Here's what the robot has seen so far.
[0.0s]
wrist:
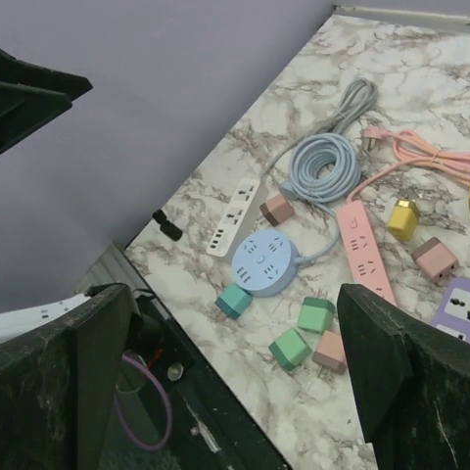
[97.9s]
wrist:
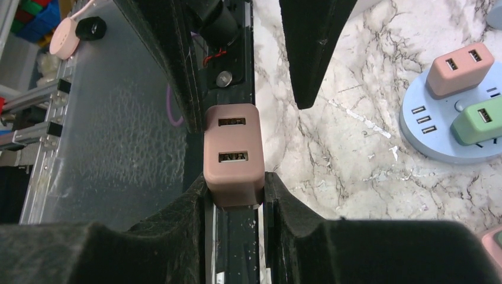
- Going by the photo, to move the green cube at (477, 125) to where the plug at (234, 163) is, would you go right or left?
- left
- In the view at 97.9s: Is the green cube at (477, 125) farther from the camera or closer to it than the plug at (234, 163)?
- farther
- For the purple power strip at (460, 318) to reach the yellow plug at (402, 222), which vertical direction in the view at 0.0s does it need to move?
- up
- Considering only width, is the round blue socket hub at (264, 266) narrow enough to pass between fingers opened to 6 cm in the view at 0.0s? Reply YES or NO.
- NO
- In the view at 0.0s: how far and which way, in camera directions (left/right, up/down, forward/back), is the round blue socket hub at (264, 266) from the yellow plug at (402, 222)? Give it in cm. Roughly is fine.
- 18 cm to the left; 7 cm down; 9 cm forward
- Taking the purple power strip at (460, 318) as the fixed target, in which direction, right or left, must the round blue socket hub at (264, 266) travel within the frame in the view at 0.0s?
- right
